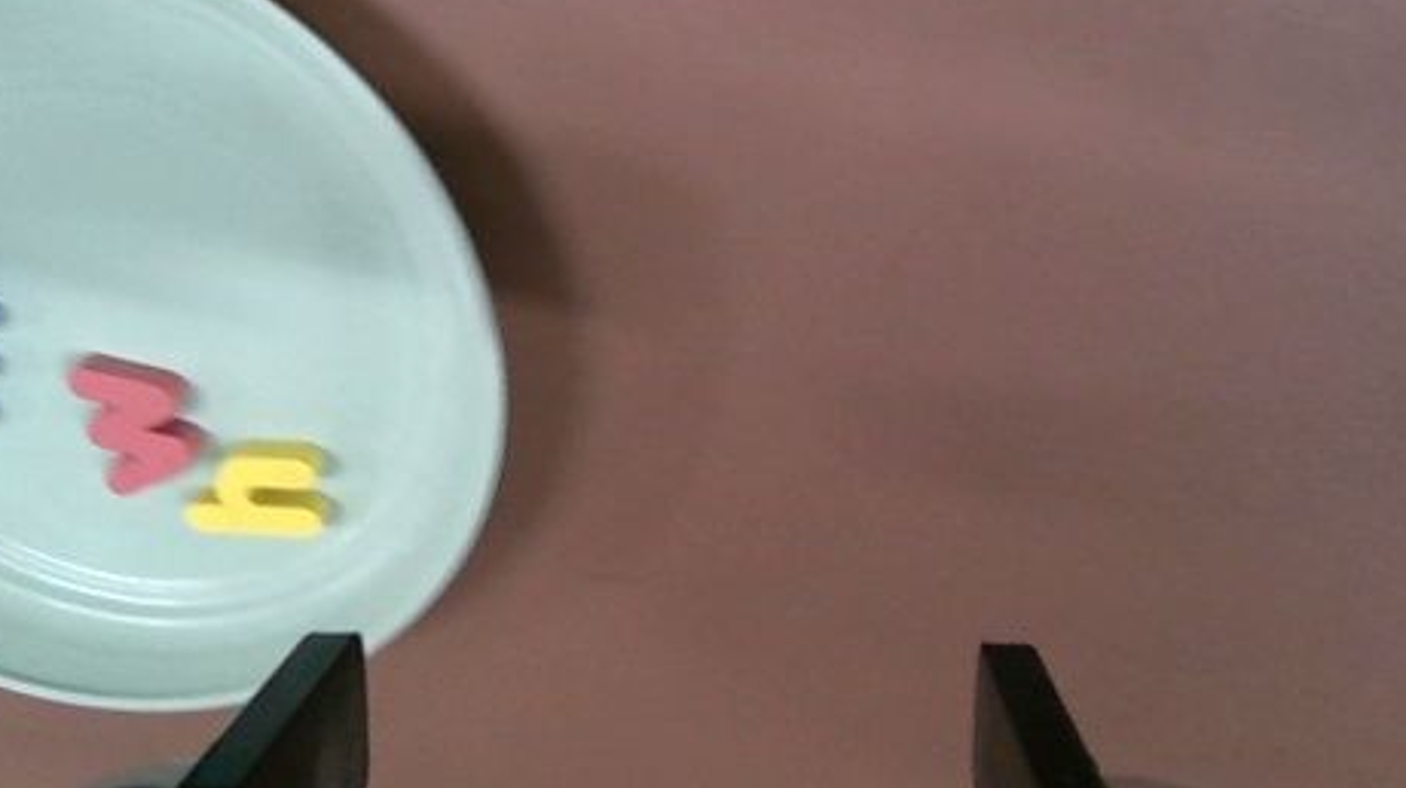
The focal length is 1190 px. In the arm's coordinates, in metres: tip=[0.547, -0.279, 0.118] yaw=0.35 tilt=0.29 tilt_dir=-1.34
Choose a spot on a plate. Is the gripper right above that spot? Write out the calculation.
Plate: at (59, 154)
Spot straight below the gripper: (719, 335)
Offset right in the image ≈ -0.148 m
Offset up in the image ≈ 0.049 m
Image right, in the arm's axes = (cos(yaw), sin(yaw)) = (cos(0.35), sin(0.35)) = (0.939, 0.343)
Image up, in the arm's axes = (-sin(yaw), cos(yaw)) = (-0.343, 0.939)
Move = offset right · image right + offset up · image up = -0.148 · (0.939, 0.343) + 0.049 · (-0.343, 0.939) = (-0.156, -0.005) m
Target = tip + move = (0.547, -0.279) + (-0.156, -0.005) = (0.391, -0.284) m
Distance to move = √((-0.156)² + (-0.005)²) = 0.156 m
Lined up (within 0.02 m)? 0.156 ≥ 0.02, so no
